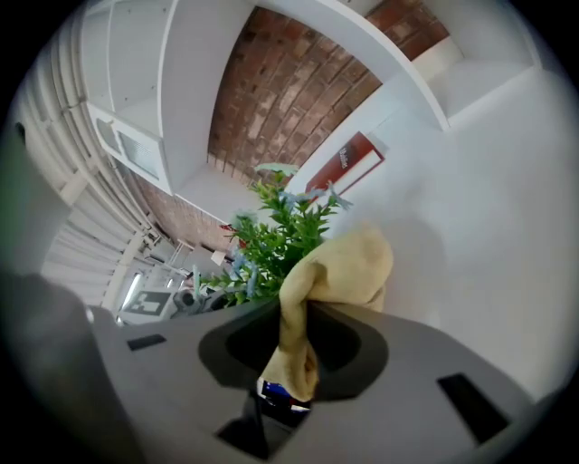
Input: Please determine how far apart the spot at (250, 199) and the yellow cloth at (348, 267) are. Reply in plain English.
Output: As the crow flies, the spot at (250, 199) to the yellow cloth at (348, 267) is 0.69 meters.
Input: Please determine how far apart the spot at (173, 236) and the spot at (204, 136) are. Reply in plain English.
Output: As the crow flies, the spot at (173, 236) to the spot at (204, 136) is 3.34 meters.
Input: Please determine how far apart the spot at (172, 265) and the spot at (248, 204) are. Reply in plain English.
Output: As the crow flies, the spot at (172, 265) to the spot at (248, 204) is 2.78 meters.
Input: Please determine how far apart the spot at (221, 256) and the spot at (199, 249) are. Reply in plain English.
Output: As the crow flies, the spot at (221, 256) to the spot at (199, 249) is 0.64 meters.
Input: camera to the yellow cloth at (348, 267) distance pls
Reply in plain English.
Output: The distance from the camera to the yellow cloth at (348, 267) is 0.10 meters.
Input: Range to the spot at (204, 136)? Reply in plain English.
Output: From the lens, the spot at (204, 136) is about 0.46 meters away.
